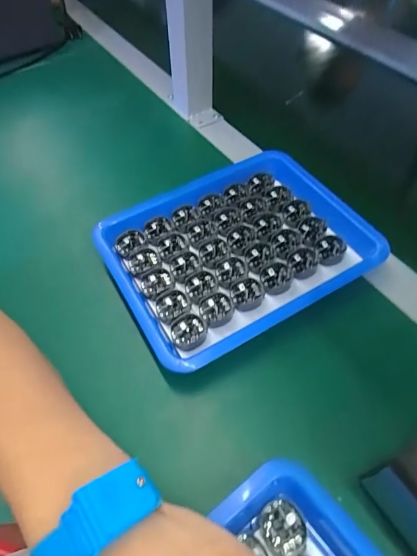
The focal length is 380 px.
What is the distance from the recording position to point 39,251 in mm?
744

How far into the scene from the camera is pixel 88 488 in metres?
0.18

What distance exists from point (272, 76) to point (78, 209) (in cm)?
91.5

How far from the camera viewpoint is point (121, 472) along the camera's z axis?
188mm

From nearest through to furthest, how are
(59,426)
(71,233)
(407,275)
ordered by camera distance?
(59,426), (407,275), (71,233)

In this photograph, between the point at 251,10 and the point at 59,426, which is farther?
the point at 251,10

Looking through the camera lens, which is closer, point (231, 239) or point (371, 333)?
point (371, 333)

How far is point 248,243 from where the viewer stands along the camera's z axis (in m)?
0.35

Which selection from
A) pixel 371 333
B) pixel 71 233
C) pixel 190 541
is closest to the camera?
pixel 190 541

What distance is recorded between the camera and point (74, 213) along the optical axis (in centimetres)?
69.1

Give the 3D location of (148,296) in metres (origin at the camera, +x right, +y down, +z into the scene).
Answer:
(-0.050, 0.015, 0.323)

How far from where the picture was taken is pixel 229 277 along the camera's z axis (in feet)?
1.07

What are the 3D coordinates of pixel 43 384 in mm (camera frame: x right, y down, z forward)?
(-104, 67, 241)

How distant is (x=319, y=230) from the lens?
35.3 centimetres

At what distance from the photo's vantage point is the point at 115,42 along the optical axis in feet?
2.19

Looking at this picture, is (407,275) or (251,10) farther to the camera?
(251,10)

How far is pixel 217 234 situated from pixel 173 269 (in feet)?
0.18

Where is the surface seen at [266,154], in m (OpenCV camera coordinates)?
(0.062, -0.130, 0.404)

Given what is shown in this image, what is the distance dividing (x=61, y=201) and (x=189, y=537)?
61.7 cm

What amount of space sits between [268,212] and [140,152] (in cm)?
31.7

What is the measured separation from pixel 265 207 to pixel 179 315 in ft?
0.47

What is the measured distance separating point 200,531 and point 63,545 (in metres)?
0.07

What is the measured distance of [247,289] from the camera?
31.9 cm
